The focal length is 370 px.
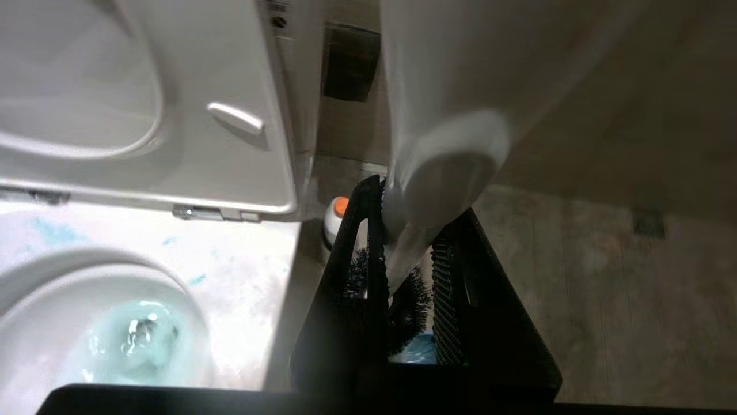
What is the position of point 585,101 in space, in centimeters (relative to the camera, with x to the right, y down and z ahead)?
(38.4, -18.7, 65.4)

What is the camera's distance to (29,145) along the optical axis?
318 millimetres

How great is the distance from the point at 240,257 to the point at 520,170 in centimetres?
71.3

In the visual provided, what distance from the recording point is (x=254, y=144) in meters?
0.317

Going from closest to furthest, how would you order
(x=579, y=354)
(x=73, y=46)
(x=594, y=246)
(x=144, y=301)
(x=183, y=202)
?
(x=73, y=46), (x=183, y=202), (x=144, y=301), (x=579, y=354), (x=594, y=246)

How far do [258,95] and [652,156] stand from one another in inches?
33.90

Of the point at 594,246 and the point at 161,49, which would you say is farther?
the point at 594,246

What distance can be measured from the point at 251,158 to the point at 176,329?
0.351 meters

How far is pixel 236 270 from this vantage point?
0.426 m

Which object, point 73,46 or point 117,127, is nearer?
point 73,46

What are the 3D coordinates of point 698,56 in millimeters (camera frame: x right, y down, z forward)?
(495, -225, 551)

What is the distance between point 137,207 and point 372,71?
0.422 meters

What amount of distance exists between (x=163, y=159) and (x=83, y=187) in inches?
4.68

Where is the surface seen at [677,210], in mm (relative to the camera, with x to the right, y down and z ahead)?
(839, 9, 997)

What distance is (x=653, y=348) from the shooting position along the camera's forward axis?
0.888 meters

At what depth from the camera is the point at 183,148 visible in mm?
321

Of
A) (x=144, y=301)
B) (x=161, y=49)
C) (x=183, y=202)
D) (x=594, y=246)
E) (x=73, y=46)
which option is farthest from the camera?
(x=594, y=246)

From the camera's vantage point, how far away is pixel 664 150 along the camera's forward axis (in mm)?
765

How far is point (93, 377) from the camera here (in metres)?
0.501

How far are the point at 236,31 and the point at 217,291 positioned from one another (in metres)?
0.292

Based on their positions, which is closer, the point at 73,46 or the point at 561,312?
the point at 73,46

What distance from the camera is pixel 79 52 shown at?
271 millimetres

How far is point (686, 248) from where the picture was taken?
3.327 ft
